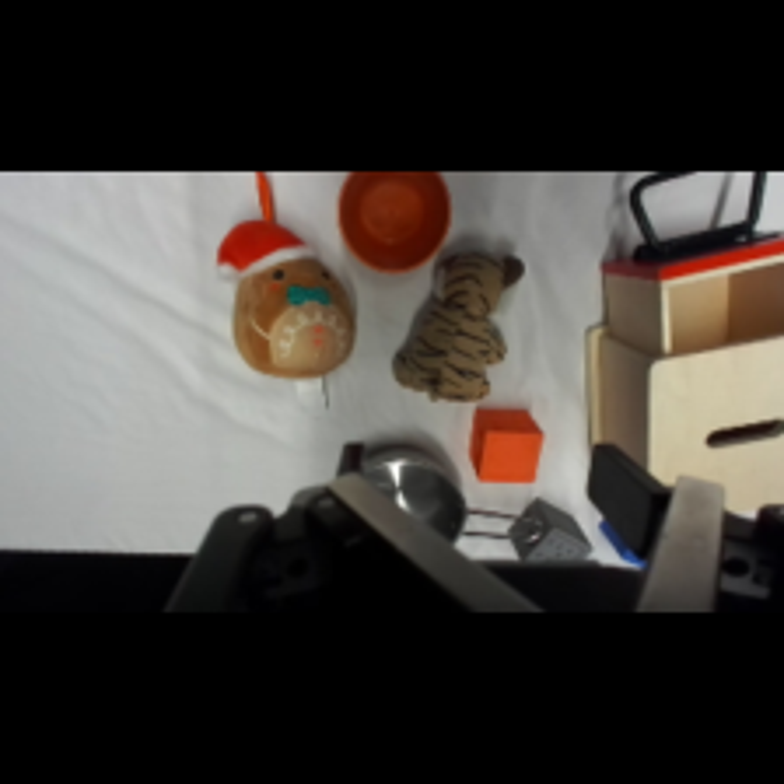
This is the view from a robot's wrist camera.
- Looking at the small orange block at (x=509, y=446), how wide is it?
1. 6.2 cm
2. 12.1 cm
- 1
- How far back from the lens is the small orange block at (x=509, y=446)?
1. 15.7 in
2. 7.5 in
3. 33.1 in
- 1
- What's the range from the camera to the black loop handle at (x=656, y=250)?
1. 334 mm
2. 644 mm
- 1
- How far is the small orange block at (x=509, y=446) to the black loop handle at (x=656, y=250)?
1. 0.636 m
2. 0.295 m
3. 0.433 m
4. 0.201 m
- 4
